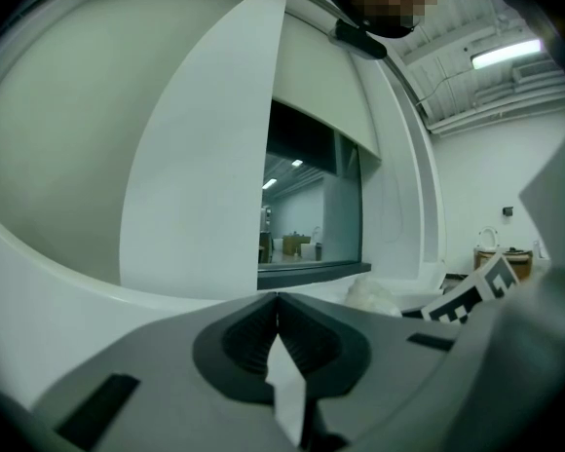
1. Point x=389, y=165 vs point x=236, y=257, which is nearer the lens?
point x=236, y=257
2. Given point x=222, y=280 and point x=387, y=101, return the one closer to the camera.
point x=222, y=280
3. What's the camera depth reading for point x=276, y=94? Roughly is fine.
~0.42 metres
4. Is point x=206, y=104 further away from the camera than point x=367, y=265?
no
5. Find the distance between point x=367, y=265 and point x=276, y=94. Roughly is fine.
~0.97 metres
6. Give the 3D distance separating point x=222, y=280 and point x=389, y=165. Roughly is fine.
~1.01 metres
